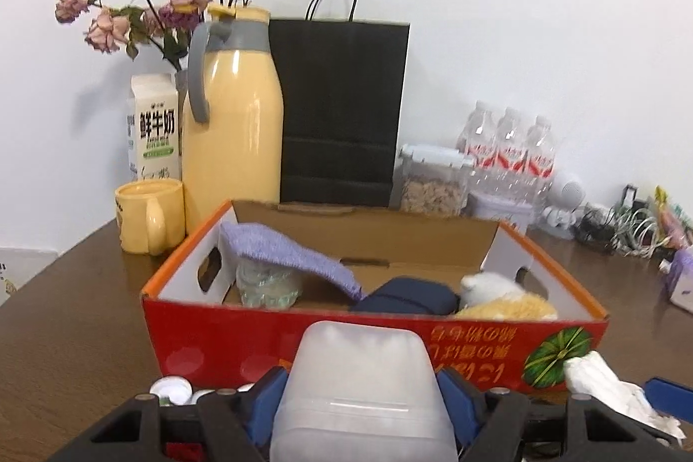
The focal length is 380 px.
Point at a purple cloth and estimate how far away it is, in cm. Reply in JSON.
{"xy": [257, 243], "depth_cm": 30.6}
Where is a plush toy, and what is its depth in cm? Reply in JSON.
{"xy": [530, 306], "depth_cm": 27.2}
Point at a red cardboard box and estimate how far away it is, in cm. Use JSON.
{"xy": [215, 342], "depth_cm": 21.8}
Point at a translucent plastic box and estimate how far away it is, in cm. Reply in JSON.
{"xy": [354, 412], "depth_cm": 10.9}
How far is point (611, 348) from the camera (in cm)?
33.6
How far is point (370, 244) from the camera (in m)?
0.440
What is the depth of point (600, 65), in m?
0.581
